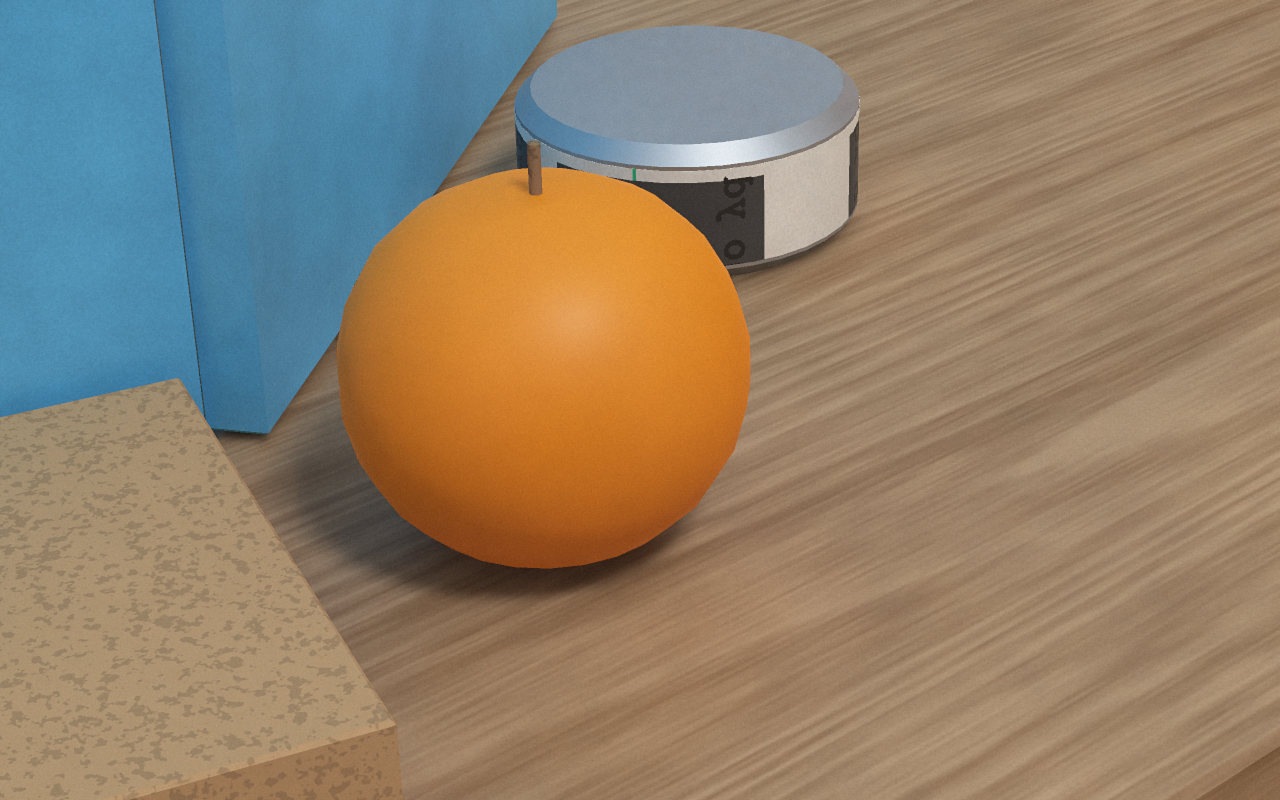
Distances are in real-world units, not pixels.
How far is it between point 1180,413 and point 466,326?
174 mm

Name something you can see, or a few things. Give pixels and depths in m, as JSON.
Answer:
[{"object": "can", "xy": [707, 132], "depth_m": 0.605}]

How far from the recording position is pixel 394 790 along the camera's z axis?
434mm

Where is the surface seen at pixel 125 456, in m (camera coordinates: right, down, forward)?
(-0.101, 0.011, 0.506)

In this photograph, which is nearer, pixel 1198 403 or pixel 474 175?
pixel 1198 403

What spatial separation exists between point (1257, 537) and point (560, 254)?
6.01 inches

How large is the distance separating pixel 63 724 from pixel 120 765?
0.016 m

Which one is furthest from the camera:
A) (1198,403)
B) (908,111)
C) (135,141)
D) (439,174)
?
(908,111)

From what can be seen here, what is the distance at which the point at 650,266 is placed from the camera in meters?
0.473

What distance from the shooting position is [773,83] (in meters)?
0.631

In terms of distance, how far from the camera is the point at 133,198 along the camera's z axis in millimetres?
519

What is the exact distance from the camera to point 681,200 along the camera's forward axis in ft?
1.976

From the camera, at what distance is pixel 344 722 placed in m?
0.427

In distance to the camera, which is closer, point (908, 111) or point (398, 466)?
point (398, 466)

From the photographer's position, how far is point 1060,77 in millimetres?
722

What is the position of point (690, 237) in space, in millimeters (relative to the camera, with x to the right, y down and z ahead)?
(10, -31, 488)

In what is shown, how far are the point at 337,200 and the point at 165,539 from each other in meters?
0.127

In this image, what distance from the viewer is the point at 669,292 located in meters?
0.473
